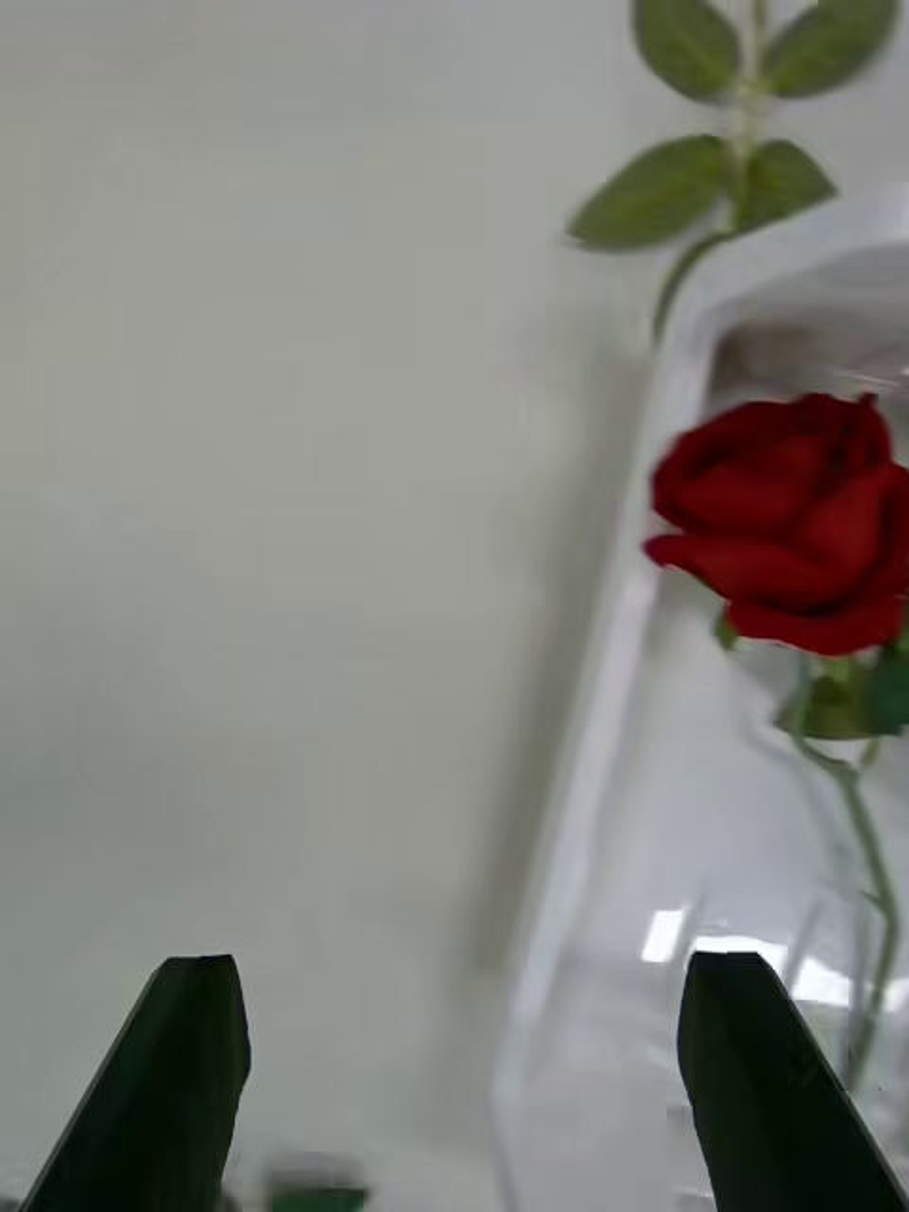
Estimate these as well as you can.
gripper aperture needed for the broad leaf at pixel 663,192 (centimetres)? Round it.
3
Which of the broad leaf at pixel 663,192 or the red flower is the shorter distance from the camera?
red flower
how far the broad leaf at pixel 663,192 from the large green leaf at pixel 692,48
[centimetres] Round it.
5
